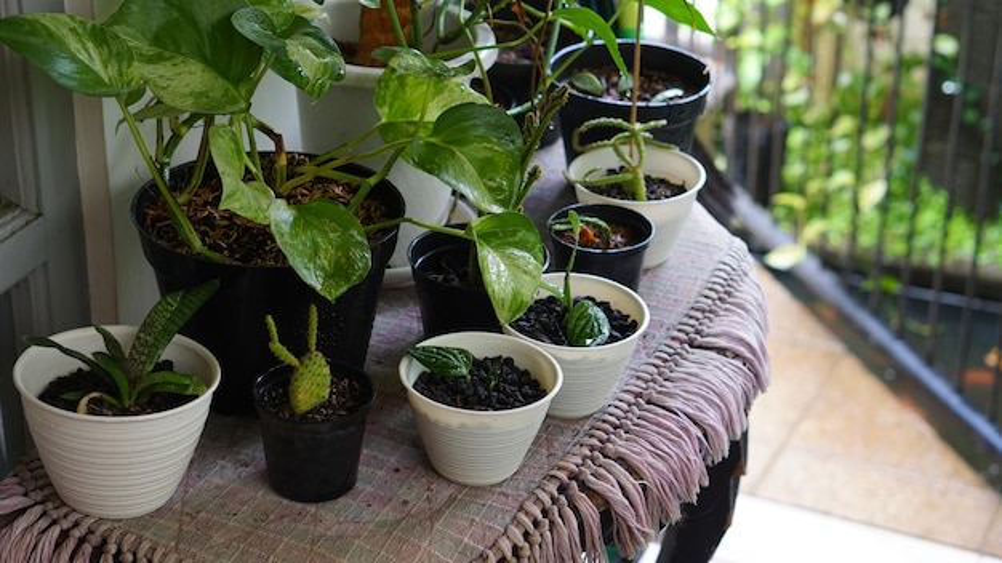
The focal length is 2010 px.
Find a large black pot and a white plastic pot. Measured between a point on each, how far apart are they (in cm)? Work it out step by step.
Large black pot: pixel (263, 299), depth ~ 145.1 cm
White plastic pot: pixel (108, 440), depth ~ 135.6 cm
Gap across the image ~ 13.3 cm
Depth gap = 145.1 - 135.6 = 9.5 cm
Distance = sqrt(gap across the image**2 + depth gap**2) = sqrt(13.3**2 + 9.5**2) = 16.3 cm
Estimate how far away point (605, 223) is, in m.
1.684
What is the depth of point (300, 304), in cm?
146.5
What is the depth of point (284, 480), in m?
1.413
